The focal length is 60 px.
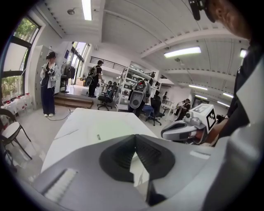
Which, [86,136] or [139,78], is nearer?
[86,136]

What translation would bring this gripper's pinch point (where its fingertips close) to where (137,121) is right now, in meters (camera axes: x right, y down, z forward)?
(0.030, 0.133, 0.558)

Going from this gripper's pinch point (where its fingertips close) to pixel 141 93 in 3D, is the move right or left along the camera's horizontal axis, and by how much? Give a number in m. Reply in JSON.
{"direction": "right", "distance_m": 0.186}

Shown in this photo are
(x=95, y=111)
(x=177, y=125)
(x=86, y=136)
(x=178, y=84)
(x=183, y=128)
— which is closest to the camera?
(x=183, y=128)

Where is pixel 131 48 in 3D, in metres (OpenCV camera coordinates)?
(-0.124, -2.589, 2.237)

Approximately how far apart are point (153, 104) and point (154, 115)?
0.434 m

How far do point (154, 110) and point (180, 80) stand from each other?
387.0cm

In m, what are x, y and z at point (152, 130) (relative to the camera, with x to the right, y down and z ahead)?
(0.635, 0.867, 1.929)

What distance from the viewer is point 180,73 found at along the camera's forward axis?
106.14 inches

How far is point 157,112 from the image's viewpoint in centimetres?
217.9

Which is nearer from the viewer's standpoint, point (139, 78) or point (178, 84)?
point (139, 78)

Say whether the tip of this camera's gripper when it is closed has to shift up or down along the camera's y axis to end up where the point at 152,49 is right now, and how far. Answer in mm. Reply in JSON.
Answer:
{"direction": "up", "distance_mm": 2153}

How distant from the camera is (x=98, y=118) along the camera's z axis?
514 mm

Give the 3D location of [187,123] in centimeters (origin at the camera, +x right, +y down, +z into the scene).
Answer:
(18.3, 6.5, 16.9)

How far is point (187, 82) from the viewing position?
147.18 inches

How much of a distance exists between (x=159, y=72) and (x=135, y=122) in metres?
3.886

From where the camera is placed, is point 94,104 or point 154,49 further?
point 94,104

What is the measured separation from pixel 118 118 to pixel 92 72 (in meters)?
2.660

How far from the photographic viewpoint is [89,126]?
1.241ft

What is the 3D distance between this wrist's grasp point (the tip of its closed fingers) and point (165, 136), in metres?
0.104

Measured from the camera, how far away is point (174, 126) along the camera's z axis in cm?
19.1

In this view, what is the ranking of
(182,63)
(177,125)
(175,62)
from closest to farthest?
1. (177,125)
2. (182,63)
3. (175,62)

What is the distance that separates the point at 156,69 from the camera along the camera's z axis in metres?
3.281

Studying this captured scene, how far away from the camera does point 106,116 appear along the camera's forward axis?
0.589 m

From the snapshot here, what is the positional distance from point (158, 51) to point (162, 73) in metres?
1.890

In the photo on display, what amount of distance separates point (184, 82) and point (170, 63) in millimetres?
2517

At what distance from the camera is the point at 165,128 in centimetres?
18.9
